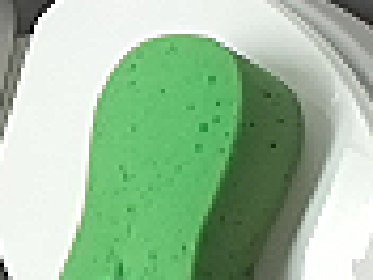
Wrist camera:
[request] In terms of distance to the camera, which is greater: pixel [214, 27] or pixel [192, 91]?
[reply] Pixel [214, 27] is the more distant one.
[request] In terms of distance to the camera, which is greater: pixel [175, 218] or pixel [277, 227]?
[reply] Pixel [277, 227] is the more distant one.
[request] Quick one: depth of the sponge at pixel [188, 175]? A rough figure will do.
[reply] It's roughly 18 cm from the lens.
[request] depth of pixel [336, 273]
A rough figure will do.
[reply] That's 19 cm.
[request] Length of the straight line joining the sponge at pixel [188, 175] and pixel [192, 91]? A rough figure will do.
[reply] 4 cm or so.
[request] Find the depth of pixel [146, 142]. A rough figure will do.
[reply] 20 cm from the camera.
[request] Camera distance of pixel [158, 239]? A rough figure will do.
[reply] It's about 19 cm away.
